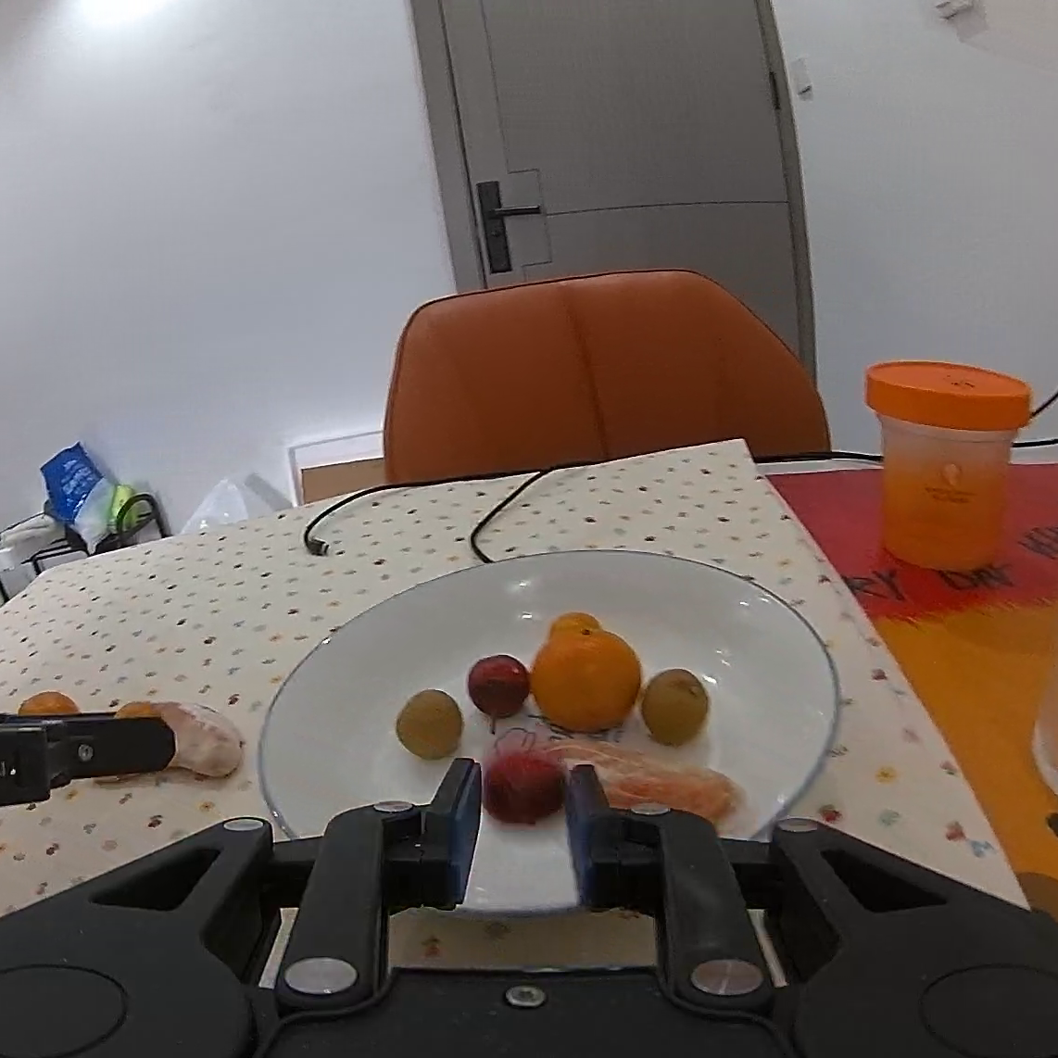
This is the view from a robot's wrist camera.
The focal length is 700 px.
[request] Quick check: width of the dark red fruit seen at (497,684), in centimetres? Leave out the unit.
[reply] 2.5
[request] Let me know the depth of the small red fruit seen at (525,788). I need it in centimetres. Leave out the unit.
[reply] 13.1
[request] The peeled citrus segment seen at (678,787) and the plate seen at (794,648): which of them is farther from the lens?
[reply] plate
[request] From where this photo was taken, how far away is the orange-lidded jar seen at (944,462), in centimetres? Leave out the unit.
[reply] 31.8
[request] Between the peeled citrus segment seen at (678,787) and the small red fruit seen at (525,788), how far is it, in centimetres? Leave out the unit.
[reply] 9.1
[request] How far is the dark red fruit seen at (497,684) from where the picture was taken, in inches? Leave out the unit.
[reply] 10.8
